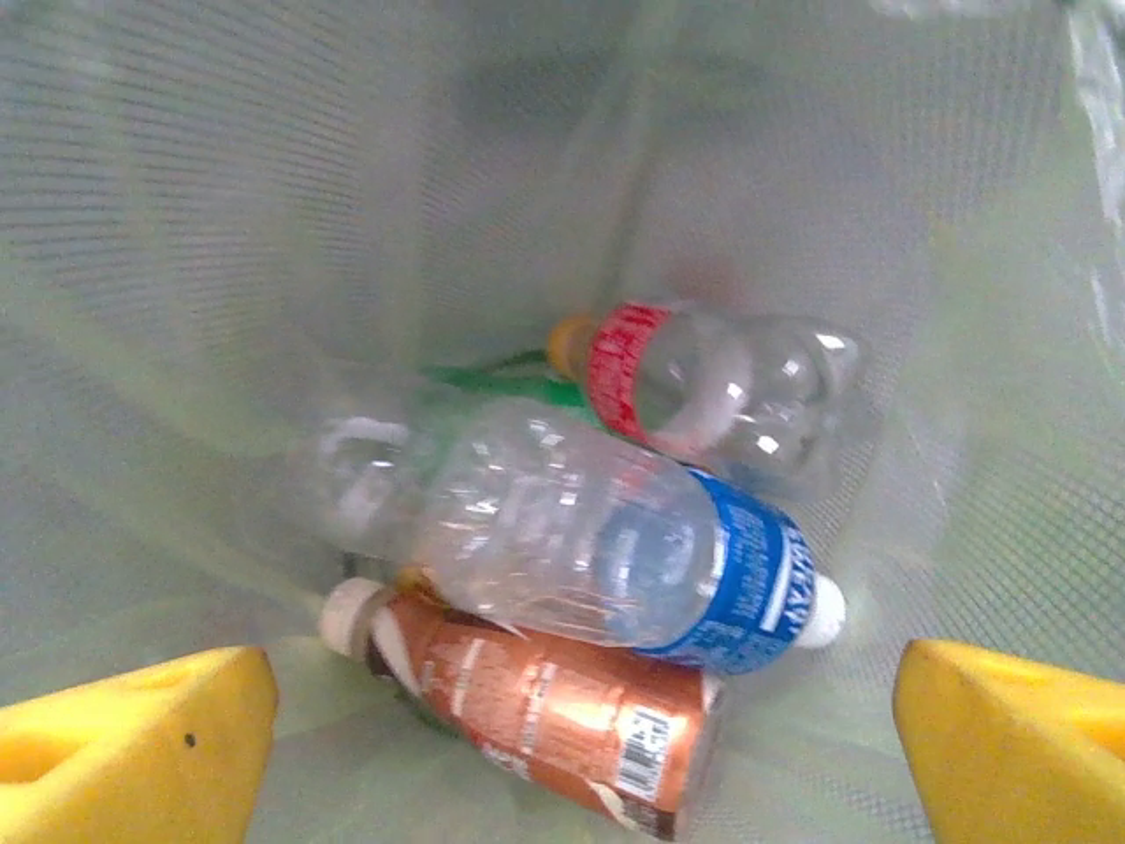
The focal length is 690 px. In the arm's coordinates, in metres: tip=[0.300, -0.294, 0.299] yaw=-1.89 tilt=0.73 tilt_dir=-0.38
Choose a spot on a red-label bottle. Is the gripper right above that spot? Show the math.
Red-label bottle: pixel (704, 378)
Spot straight below the gripper: (557, 646)
Gap right in the image ≈ 0.050 m
Gap up in the image ≈ 0.089 m
Image right, in the arm's axes = (cos(yaw), sin(yaw)) = (cos(-1.89), sin(-1.89)) = (-0.314, -0.949)
Image up, in the arm's axes = (-sin(yaw), cos(yaw)) = (0.949, -0.314)
Move = gap right · image right + gap up · image up = 0.050 · (-0.314, -0.949) + 0.089 · (0.949, -0.314) = (0.069, -0.075) m
New position = tip + move = (0.300, -0.294) + (0.069, -0.075) = (0.369, -0.369) m
Length of the move = √(0.069² + (-0.075)²) = 0.102 m
Lined up (within 0.02 m)? 0.102 ≥ 0.02, so no
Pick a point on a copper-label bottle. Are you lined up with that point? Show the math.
Copper-label bottle: pixel (545, 704)
Spot straight below the gripper: (557, 646)
Gap right in the image ≈ -0.004 m
Gap up in the image ≈ -0.019 m
Image right, in the arm's axes = (cos(yaw), sin(yaw)) = (cos(-1.89), sin(-1.89)) = (-0.314, -0.949)
Image up, in the arm's axes = (-sin(yaw), cos(yaw)) = (0.949, -0.314)
Move = gap right · image right + gap up · image up = -0.004 · (-0.314, -0.949) + (-0.019) · (0.949, -0.314) = (-0.017, 0.010) m
New position = tip + move = (0.300, -0.294) + (-0.017, 0.010) = (0.283, -0.284) m
Length of the move = √((-0.017)² + 0.010²) = 0.01972 m
Lined up (within 0.02 m)? 0.01972 < 0.02, so yes
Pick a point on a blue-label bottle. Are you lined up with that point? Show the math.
Blue-label bottle: pixel (616, 554)
Spot straight below the gripper: (557, 646)
Gap right in the image ≈ 0.016 m
Gap up in the image ≈ 0.026 m
Image right, in the arm's axes = (cos(yaw), sin(yaw)) = (cos(-1.89), sin(-1.89)) = (-0.314, -0.949)
Image up, in the arm's axes = (-sin(yaw), cos(yaw)) = (0.949, -0.314)
Move = gap right · image right + gap up · image up = 0.016 · (-0.314, -0.949) + 0.026 · (0.949, -0.314) = (0.020, -0.023) m
New position = tip + move = (0.300, -0.294) + (0.020, -0.023) = (0.320, -0.317) m
Length of the move = √(0.020² + (-0.023)²) = 0.030 m
Lined up (within 0.02 m)? 0.030 ≥ 0.02, so no
